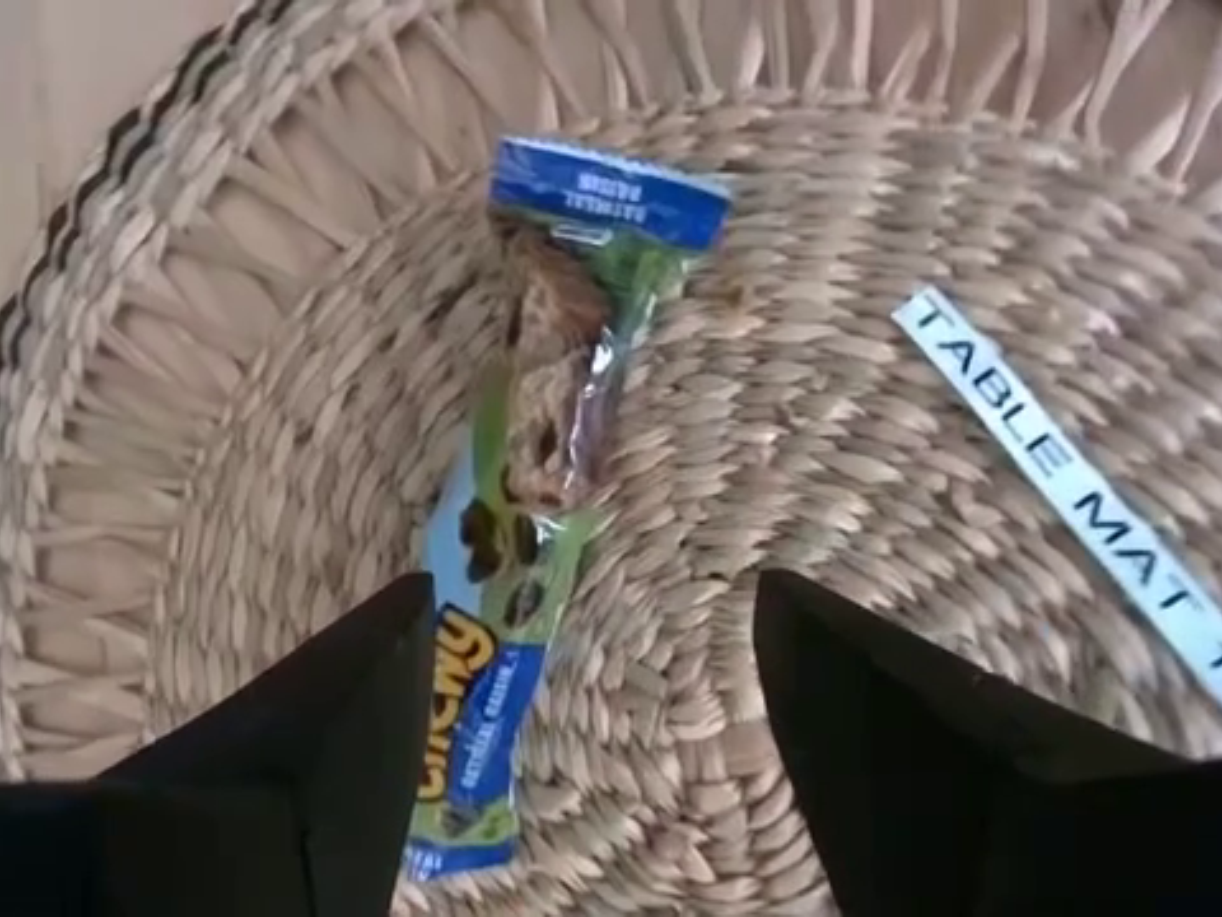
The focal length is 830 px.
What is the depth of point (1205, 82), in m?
0.143
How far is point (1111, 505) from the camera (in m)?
0.143
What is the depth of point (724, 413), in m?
0.160
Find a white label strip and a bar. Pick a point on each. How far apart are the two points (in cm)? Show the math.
White label strip: pixel (1055, 472), depth ≈ 14.5 cm
Bar: pixel (543, 485), depth ≈ 14.3 cm
Difference in the image plane ≈ 9.0 cm
Depth difference = 14.5 - 14.3 = 0.2 cm
Straight-line distance = sqrt(difference in the image plane^2 + depth difference^2) = sqrt(9.0^2 + 0.2^2) = 9.0 cm
